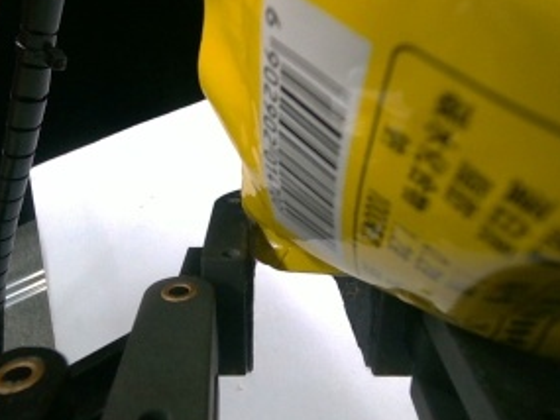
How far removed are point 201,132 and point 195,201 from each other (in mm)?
89

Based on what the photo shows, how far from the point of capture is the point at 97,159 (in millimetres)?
368

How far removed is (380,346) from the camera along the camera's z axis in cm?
8.4

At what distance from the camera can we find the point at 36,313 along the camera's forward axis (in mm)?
1046

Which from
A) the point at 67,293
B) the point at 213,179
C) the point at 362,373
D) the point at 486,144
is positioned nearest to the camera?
the point at 486,144

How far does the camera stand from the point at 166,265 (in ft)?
0.895

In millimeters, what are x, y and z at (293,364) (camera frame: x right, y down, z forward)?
(7, 77, 215)

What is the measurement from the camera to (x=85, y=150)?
38.1 cm

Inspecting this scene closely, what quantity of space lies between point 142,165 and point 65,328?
151 millimetres

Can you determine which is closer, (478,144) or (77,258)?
(478,144)

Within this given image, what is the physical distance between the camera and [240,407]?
0.667 ft

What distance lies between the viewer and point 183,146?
0.365 m

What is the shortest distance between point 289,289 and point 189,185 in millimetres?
128

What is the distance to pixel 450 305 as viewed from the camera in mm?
62

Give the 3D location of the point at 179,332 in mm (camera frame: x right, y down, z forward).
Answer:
(-15, 18, 63)

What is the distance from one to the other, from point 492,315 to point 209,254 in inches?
1.91

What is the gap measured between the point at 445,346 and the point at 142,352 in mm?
45

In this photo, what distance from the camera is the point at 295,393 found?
0.204 meters

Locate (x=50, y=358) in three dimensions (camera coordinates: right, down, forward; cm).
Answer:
(-3.3, 2.1, 6.0)

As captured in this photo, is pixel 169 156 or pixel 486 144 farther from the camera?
pixel 169 156

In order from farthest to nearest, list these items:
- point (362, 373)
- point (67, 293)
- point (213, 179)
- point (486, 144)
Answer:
point (213, 179)
point (67, 293)
point (362, 373)
point (486, 144)

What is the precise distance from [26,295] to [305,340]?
1109 mm

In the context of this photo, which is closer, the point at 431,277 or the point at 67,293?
the point at 431,277
